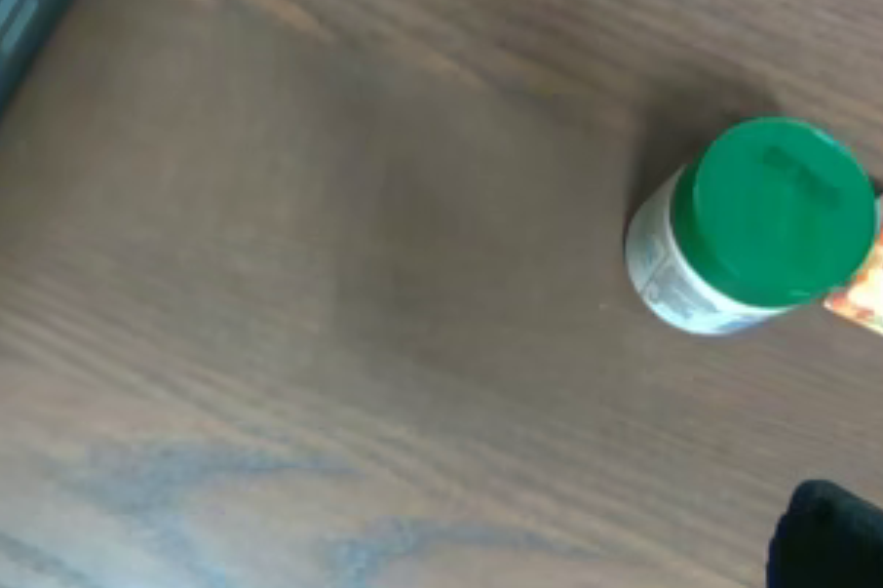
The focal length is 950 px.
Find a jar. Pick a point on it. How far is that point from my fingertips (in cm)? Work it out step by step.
Where the fingertips would meet: at (317, 536), depth ≈ 9.5 cm
Jar: at (749, 232), depth ≈ 33.1 cm
Forward = object depth − fingertip depth = 33.1 − 9.5 = 23.6 cm
Right of the fingertips ≈ 14.9 cm
Down from the fingertips ≈ -2.2 cm
Total distance = √(forward² + right² + down²) = √(23.6² + 14.9² + (-2.2)²) = 28.0 cm
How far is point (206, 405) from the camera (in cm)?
39.2
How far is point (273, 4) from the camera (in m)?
0.447
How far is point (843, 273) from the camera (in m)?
0.326
